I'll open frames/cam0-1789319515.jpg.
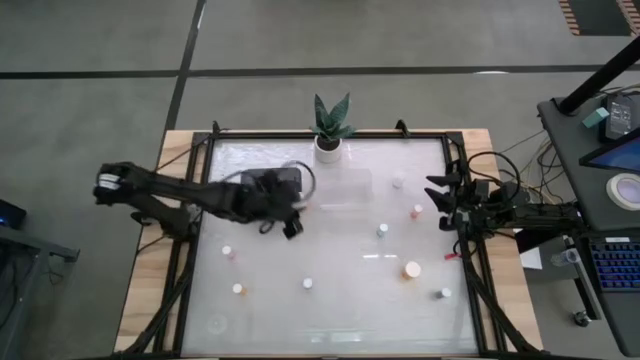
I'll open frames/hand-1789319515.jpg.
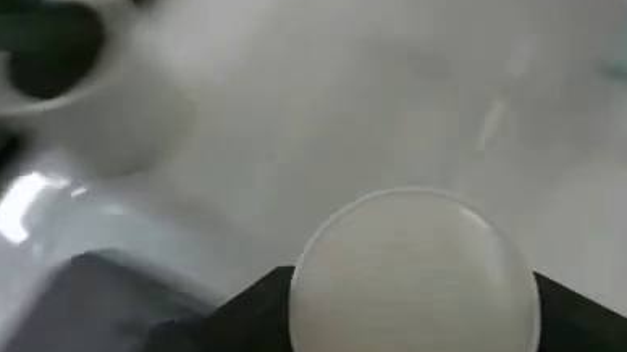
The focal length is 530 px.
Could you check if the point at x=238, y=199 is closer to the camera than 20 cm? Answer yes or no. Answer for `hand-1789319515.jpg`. no
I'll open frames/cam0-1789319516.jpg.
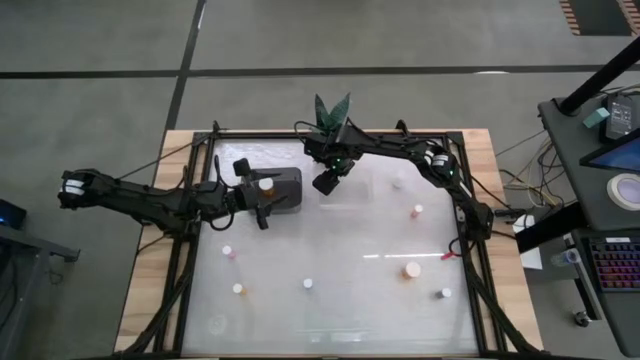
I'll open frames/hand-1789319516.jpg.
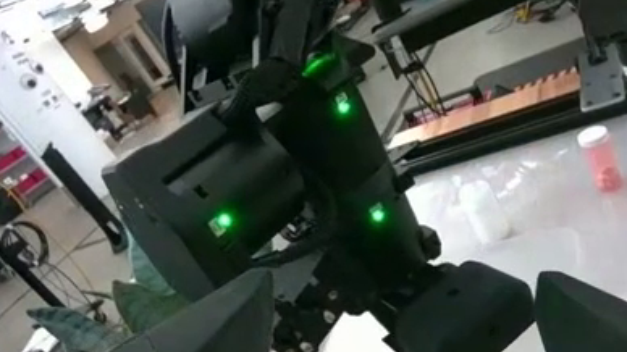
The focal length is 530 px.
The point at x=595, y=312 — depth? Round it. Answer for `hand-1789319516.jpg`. Close to 8 cm.
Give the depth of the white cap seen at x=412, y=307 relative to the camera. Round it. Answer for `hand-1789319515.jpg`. 9 cm.
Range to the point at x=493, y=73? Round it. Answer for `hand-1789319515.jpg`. Close to 35 cm.
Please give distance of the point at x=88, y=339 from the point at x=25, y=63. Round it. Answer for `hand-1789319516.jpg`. ~445 cm
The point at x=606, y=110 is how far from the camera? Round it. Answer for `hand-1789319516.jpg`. Around 58 cm.
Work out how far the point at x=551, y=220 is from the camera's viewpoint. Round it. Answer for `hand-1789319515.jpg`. 29 cm from the camera.
